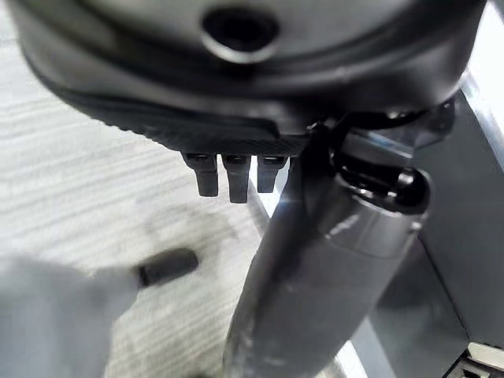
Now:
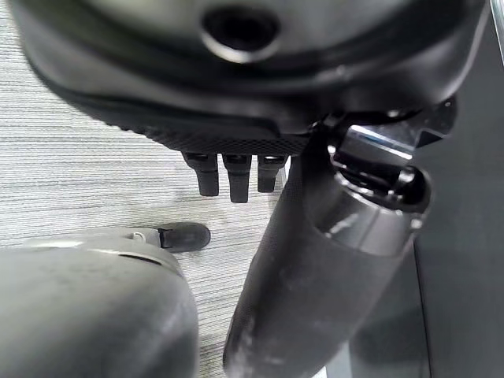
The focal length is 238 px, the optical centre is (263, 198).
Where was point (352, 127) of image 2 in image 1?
moved
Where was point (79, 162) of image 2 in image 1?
[32, 231]
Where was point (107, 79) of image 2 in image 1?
on the gripper
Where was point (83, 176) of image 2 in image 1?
[42, 243]
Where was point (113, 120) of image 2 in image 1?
on the gripper
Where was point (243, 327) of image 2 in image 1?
on the gripper
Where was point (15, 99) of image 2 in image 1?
out of view
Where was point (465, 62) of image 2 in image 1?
on the gripper
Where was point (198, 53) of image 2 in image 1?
on the gripper
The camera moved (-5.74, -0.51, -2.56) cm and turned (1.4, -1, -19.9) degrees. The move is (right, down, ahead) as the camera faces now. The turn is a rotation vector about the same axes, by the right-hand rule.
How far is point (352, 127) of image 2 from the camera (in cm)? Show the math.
In image 1: it moved, so can't triangulate
Depth by eye: about 6.2 cm
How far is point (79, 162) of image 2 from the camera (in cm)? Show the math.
In image 1: (32, 231)
Lens distortion: small
Without the rotation = (32, 231) rotated by (-1.4, 1, 19.9) degrees = (41, 158)
Parallax in x = 41 - 79 = -38 px
Pixels from centre = 41 - 263 = -222 px
Depth = (focal length * move right - pixels from centre * move ahead) / parallax = (238 * (-5.74) - (-222) * (-2.56)) / (-38) = (-1366.12 - 568.32) / (-38) = -1934.44 / (-38) = 50.9 cm
